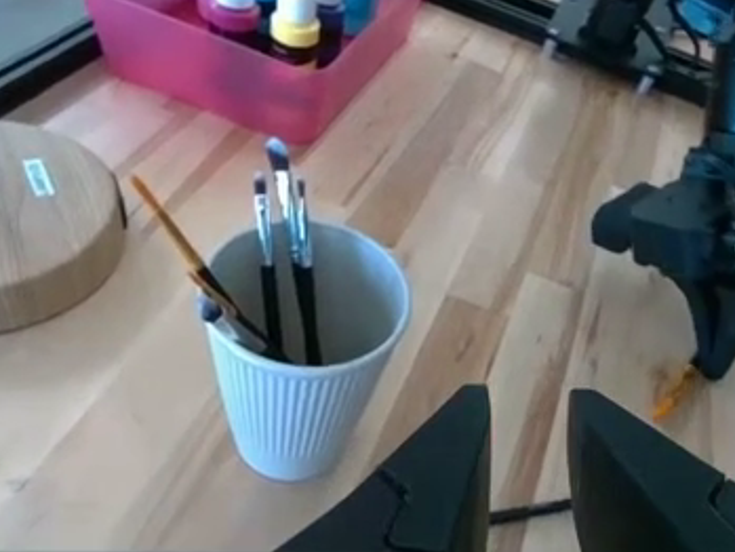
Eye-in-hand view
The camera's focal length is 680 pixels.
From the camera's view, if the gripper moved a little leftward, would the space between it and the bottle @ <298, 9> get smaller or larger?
smaller
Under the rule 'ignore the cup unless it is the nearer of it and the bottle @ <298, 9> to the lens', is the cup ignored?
no
